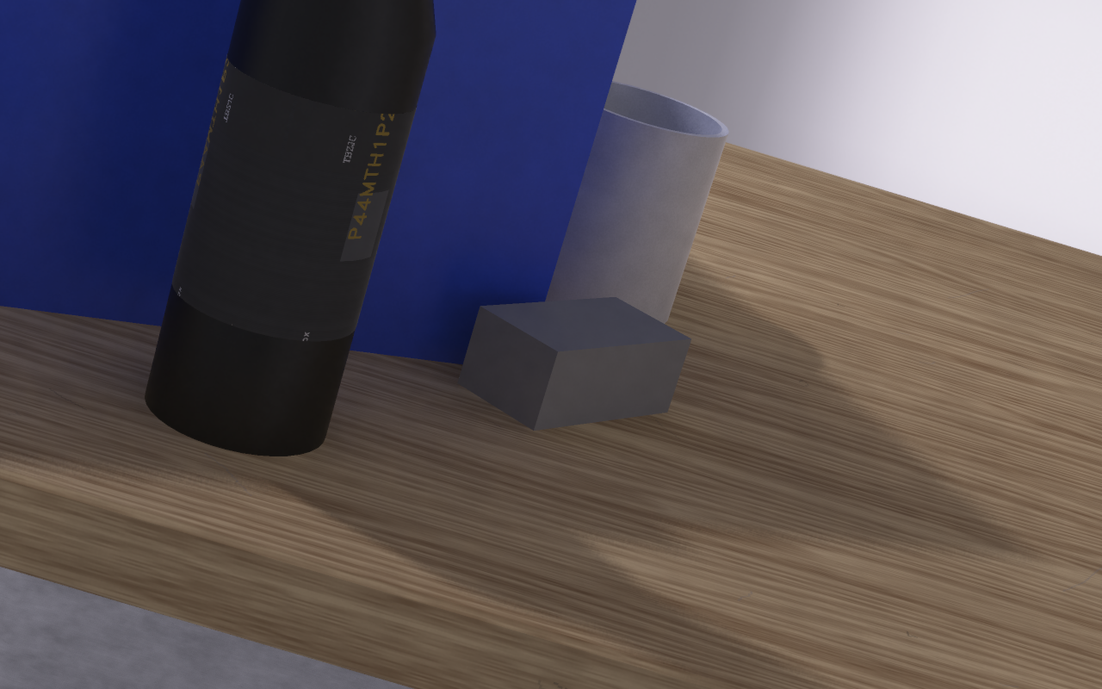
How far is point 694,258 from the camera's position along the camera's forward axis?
1.031m

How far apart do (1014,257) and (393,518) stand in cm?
68.4

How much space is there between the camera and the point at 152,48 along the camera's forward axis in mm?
699

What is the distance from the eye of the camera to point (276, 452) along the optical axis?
66.4 centimetres

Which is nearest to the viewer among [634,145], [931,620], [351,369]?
[931,620]

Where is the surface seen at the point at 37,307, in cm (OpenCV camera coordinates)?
(-17.6, -1.3, 72.1)

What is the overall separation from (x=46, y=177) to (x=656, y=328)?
234 mm

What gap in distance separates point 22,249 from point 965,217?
2.423 feet

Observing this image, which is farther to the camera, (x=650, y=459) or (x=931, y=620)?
(x=650, y=459)

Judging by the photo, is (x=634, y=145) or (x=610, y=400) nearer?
(x=610, y=400)

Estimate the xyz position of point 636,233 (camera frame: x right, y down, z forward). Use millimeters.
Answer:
(36, -46, 880)

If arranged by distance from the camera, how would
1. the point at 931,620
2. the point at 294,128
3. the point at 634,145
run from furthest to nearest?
the point at 634,145, the point at 931,620, the point at 294,128

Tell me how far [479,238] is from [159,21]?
0.146 m

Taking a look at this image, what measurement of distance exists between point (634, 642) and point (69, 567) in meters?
0.165

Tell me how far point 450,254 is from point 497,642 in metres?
0.206

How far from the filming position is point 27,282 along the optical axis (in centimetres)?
71.6

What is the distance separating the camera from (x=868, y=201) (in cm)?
126.9

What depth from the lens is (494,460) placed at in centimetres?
71.4

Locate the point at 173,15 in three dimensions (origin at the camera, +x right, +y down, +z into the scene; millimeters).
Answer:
(-125, -109, 698)

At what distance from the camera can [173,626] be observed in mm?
2326

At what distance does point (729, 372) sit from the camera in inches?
34.58

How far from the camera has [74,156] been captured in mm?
704
